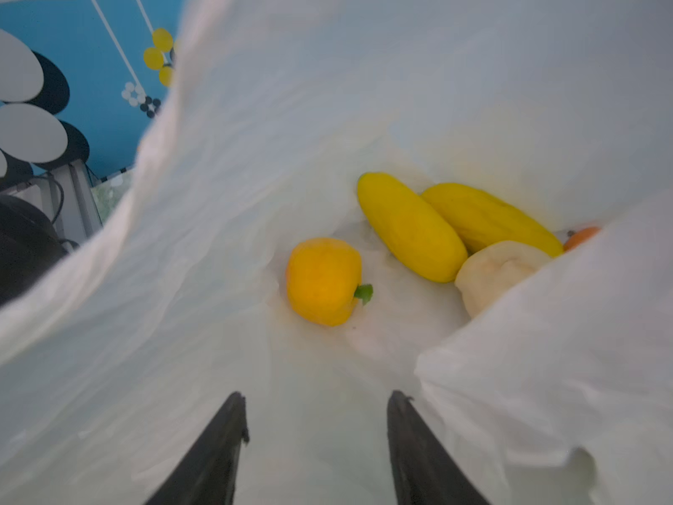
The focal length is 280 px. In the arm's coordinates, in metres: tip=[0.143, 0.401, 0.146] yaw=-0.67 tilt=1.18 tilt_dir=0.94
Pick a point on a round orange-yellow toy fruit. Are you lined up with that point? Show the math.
Round orange-yellow toy fruit: pixel (324, 282)
Where the gripper would land if it went straight down: (325, 460)
Offset right in the image ≈ 0.005 m
Offset up in the image ≈ 0.095 m
Image right, in the arm's axes = (cos(yaw), sin(yaw)) = (cos(-0.67), sin(-0.67)) = (0.784, -0.621)
Image up, in the arm's axes = (-sin(yaw), cos(yaw)) = (0.621, 0.784)
Move = offset right × image right + offset up × image up = 0.005 × (0.784, -0.621) + 0.095 × (0.621, 0.784) = (0.063, 0.071) m
Goal = tip + move = (0.143, 0.401) + (0.063, 0.071) = (0.206, 0.472) m
Length of the move = √(0.063² + 0.071²) = 0.095 m
Lined up (within 0.02 m)? 0.095 ≥ 0.02, so no
